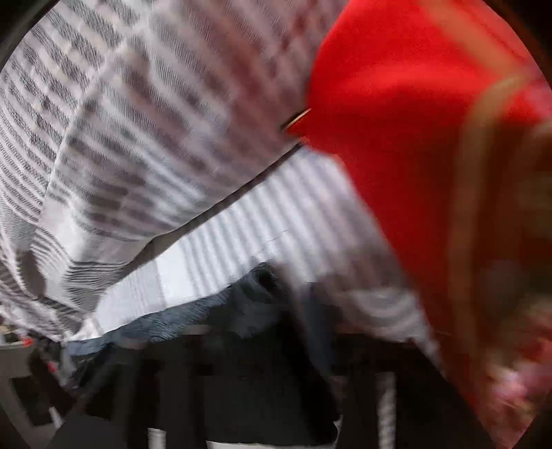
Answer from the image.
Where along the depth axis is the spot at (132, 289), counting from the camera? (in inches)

Roughly 10.0 in

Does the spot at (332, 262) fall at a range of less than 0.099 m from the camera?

No

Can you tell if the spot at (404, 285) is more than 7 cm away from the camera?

Yes

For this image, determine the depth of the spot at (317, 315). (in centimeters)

Roughly 14.9 cm

